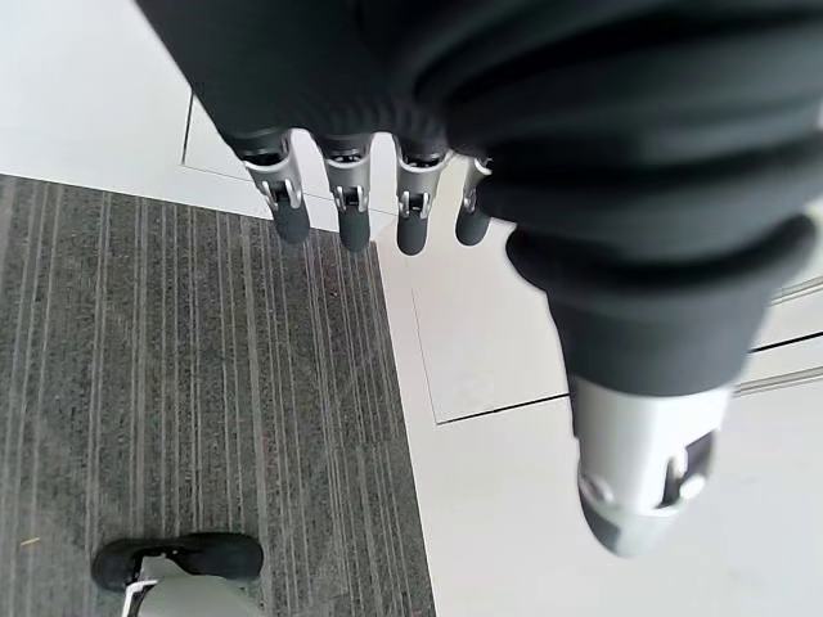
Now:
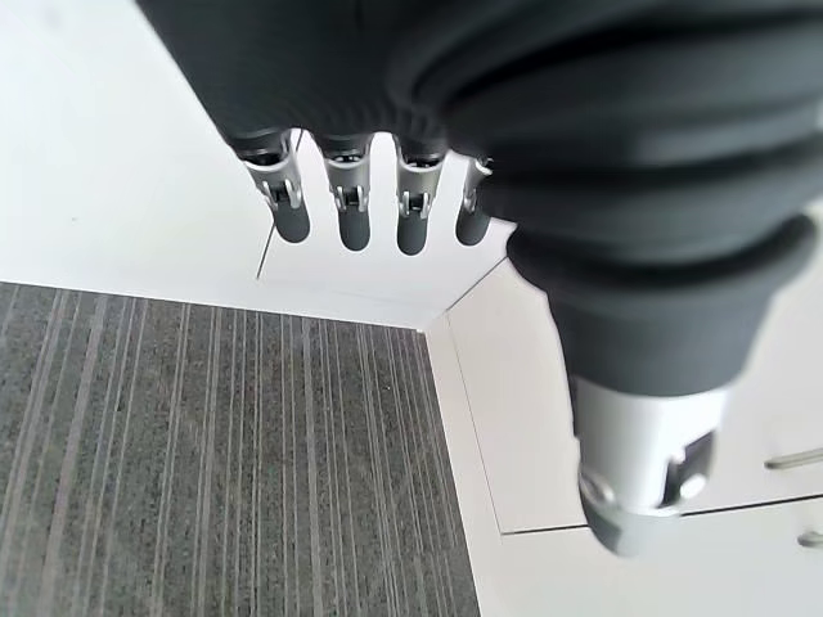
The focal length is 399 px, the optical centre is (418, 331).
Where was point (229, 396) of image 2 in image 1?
[161, 292]
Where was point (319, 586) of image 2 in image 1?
[262, 470]
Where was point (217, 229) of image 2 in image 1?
[127, 98]
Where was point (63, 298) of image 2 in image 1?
out of view
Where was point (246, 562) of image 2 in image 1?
[186, 448]
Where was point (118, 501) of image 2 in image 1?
[44, 390]
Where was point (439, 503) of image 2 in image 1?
[382, 402]
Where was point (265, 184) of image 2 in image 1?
on the gripper
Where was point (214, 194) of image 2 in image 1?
[117, 52]
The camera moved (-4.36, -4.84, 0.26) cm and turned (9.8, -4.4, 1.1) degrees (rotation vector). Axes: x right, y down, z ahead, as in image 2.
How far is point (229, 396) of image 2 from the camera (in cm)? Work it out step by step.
Same point in image 1: (161, 292)
Lens distortion: small
With the camera's turn undone = (161, 292) rotated by (-9.8, 4.4, -1.1) degrees = (203, 365)
Shift in y = 365 - 396 = -31 px
Pixels from centre = 365 - 331 = 34 px
Depth = (focal length × move down - pixels from centre × move ahead) / shift = (399 × (-4.84) - 34 × 0.26) / (-31) = (-1931.16 - 8.84) / (-31) = -1940 / (-31) = 62.6 cm
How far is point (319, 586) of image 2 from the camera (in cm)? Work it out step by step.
Same point in image 1: (262, 470)
Lens distortion: small
With the camera's turn undone = (262, 470) rotated by (-9.8, 4.4, -1.1) degrees = (289, 550)
Shift in y = 550 - 586 = -36 px
Pixels from centre = 550 - 331 = 219 px
Depth = (focal length × move down - pixels from centre × move ahead) / shift = (399 × (-4.84) - 219 × 0.26) / (-36) = (-1931.16 - 56.94) / (-36) = -1988.1 / (-36) = 55.2 cm
